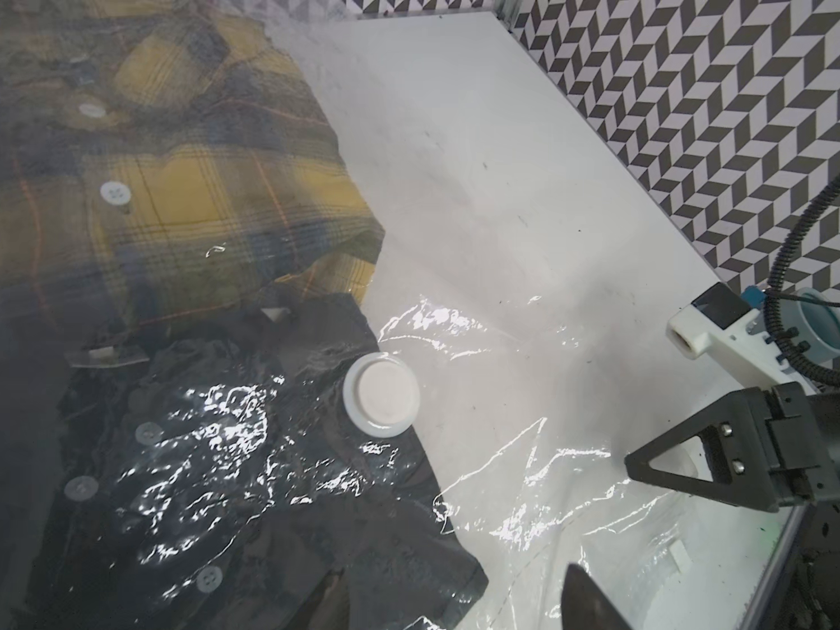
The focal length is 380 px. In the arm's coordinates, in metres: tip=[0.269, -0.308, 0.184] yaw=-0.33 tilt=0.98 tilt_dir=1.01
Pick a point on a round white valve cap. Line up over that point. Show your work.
Round white valve cap: pixel (380, 390)
Spot straight below the gripper: (340, 559)
Error right in the image ~ 0.016 m
Error up in the image ~ 0.098 m
Image right, in the arm's axes = (cos(yaw), sin(yaw)) = (cos(-0.33), sin(-0.33)) = (0.946, -0.324)
Image up, in the arm's axes = (-sin(yaw), cos(yaw)) = (0.324, 0.946)
Move = error right * image right + error up * image up = 0.016 * (0.946, -0.324) + 0.098 * (0.324, 0.946) = (0.047, 0.088) m
Target = tip + move = (0.269, -0.308) + (0.047, 0.088) = (0.316, -0.220) m
Length of the move = sqrt(0.047**2 + 0.088**2) = 0.100 m
Lined up to begin with (within 0.02 m)? 0.100 >= 0.02, so no
